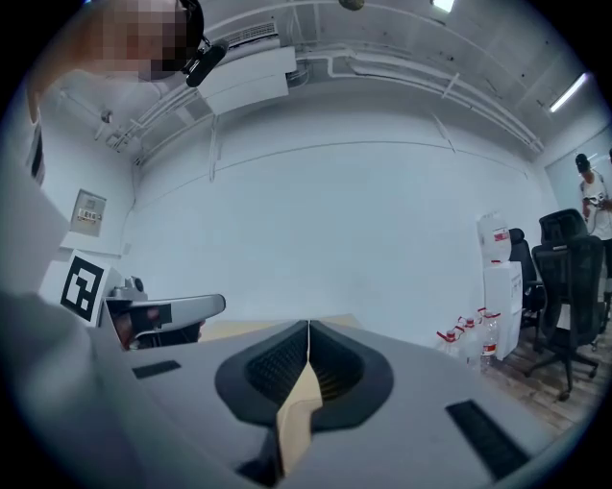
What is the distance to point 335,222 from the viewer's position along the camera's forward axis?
3.341 ft

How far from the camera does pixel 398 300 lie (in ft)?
2.867

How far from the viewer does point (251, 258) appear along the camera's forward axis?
104.6 centimetres

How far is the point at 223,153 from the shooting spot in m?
1.289

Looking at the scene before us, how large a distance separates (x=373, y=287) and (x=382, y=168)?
955 mm

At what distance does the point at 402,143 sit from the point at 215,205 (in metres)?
1.827

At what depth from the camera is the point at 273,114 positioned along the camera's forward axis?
131.4 centimetres

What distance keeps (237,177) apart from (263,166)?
258 mm

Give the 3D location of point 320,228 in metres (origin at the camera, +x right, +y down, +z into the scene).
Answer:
(0.102, -0.116, 1.024)

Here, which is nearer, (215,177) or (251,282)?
(251,282)

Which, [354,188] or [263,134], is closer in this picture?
[354,188]

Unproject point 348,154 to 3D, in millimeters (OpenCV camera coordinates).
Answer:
(356, -773, 1105)

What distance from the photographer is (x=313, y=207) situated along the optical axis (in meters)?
1.055

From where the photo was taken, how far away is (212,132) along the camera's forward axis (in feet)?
4.156

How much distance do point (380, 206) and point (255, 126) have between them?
5.041 ft

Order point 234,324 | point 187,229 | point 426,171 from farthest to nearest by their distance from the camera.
point 187,229, point 426,171, point 234,324

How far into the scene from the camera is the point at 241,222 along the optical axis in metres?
1.108

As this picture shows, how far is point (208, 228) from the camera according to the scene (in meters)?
1.144

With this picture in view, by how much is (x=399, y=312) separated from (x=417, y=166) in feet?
4.061

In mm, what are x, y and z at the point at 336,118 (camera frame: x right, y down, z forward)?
(305, -1282, 1202)

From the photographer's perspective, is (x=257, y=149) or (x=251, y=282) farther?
(x=257, y=149)

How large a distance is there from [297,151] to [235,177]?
1.968 feet

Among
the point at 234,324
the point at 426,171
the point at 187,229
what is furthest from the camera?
the point at 187,229
